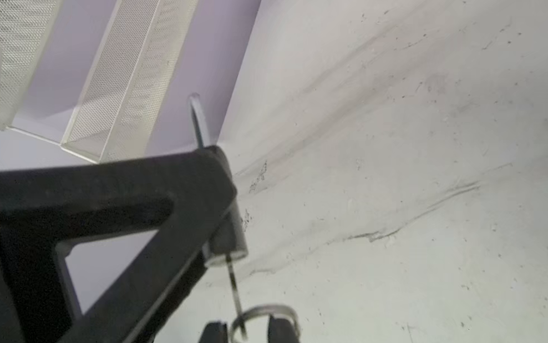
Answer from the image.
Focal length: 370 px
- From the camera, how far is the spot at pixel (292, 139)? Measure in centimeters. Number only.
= 45.9
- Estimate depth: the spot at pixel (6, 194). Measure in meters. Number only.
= 0.083
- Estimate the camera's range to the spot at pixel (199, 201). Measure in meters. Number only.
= 0.095
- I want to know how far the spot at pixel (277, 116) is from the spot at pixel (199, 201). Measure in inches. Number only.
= 16.5
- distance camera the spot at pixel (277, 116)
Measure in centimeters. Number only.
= 50.6
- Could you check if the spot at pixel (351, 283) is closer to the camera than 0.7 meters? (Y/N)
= Y
